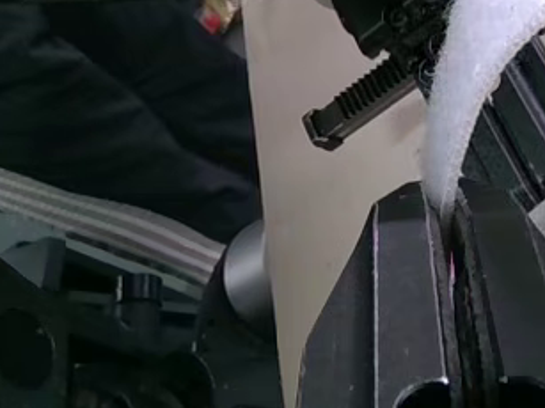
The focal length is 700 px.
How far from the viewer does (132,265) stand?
0.809 metres

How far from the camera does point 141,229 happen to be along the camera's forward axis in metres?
0.792

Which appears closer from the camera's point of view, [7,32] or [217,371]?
[217,371]

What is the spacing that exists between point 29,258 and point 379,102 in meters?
0.574

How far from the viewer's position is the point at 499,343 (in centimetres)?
6.3

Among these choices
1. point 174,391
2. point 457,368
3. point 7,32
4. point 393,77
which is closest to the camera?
point 457,368

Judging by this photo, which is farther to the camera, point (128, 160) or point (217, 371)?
point (128, 160)

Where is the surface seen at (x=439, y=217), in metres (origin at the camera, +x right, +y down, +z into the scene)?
(0.021, 0.002, 0.086)

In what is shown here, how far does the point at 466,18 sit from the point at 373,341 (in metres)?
0.037

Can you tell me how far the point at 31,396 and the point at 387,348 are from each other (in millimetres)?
236

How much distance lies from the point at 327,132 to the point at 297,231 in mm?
64

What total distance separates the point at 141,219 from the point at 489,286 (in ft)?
2.437

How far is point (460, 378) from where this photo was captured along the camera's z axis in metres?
0.066

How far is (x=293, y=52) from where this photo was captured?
304 mm

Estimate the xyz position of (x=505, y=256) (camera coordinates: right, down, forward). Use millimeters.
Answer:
(25, 6, 72)

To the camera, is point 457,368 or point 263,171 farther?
point 263,171

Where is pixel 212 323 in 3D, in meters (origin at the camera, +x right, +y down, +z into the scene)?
(-0.033, 0.068, 0.417)

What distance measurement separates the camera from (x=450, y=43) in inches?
3.15

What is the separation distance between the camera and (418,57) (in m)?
0.172

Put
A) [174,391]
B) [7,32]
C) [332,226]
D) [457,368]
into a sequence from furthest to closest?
[7,32] → [174,391] → [332,226] → [457,368]

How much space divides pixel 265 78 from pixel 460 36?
23.9 cm

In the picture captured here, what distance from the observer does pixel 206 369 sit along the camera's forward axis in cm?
36.3

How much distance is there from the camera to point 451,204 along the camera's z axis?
0.282 feet
